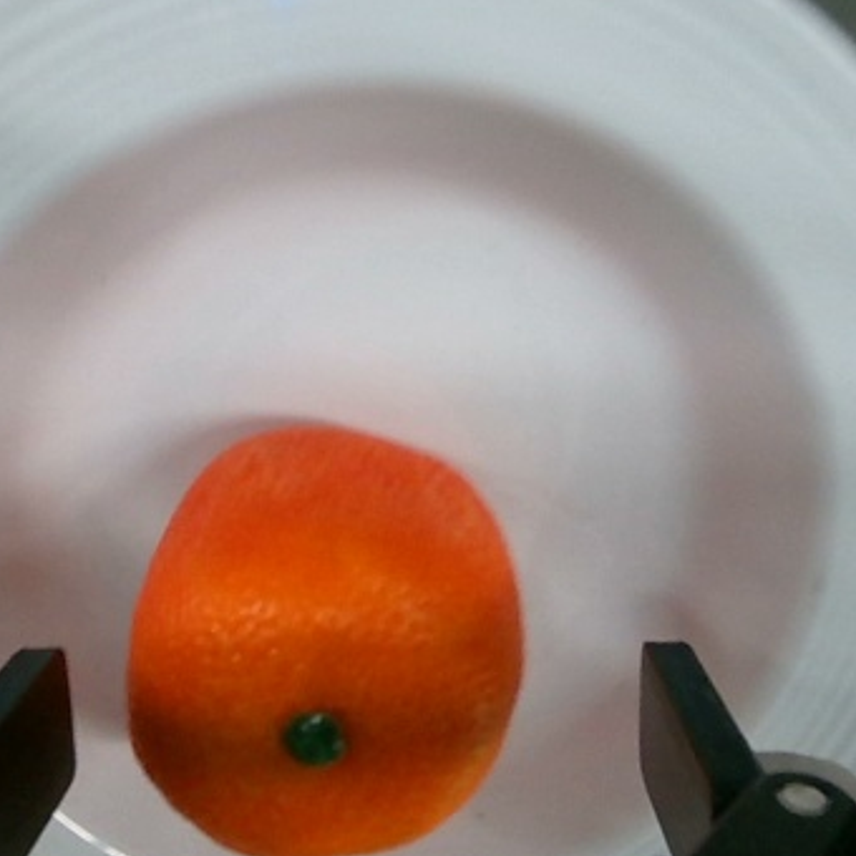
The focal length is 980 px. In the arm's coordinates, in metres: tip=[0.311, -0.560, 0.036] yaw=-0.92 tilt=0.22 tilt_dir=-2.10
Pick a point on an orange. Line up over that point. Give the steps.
Orange: pixel (326, 658)
Spot straight below the gripper: (359, 709)
Error right in the image: about -0.005 m
Error up in the image: about 0.025 m
Image right, in the arm's axes = (cos(yaw), sin(yaw)) = (cos(-0.92), sin(-0.92)) = (0.606, -0.796)
Image up, in the arm's axes = (-sin(yaw), cos(yaw)) = (0.796, 0.606)
Move = error right * image right + error up * image up = -0.005 * (0.606, -0.796) + 0.025 * (0.796, 0.606) = (0.017, 0.019) m
New position = tip + move = (0.311, -0.560) + (0.017, 0.019) = (0.328, -0.541) m
Distance to move = sqrt(0.017^2 + 0.019^2) = 0.025 m
Lined up already (within 0.02 m)? 0.025 >= 0.02, so no
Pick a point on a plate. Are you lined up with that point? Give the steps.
Plate: pixel (439, 152)
Spot straight below the gripper: (359, 709)
Error right in the image: about 0.017 m
Error up in the image: about 0.090 m
Image right, in the arm's axes = (cos(yaw), sin(yaw)) = (cos(-0.92), sin(-0.92)) = (0.606, -0.796)
Image up, in the arm's axes = (-sin(yaw), cos(yaw)) = (0.796, 0.606)
Move = error right * image right + error up * image up = 0.017 * (0.606, -0.796) + 0.090 * (0.796, 0.606) = (0.082, 0.041) m
New position = tip + move = (0.311, -0.560) + (0.082, 0.041) = (0.393, -0.519) m
Distance to move = sqrt(0.082^2 + 0.041^2) = 0.092 m
Lined up (within 0.02 m)? 0.092 >= 0.02, so no
